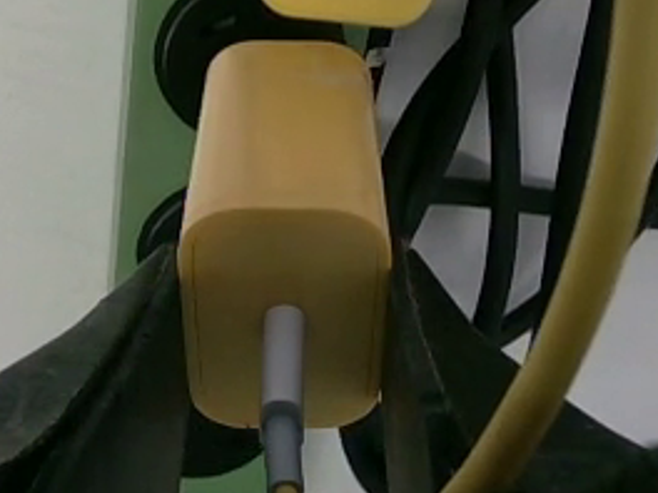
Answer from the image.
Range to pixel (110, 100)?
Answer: 21.8 cm
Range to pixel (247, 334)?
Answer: 10.6 cm
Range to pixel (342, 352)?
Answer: 10.0 cm
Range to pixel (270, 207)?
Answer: 12.3 cm
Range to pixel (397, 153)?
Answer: 20.9 cm
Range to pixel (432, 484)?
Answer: 3.4 cm
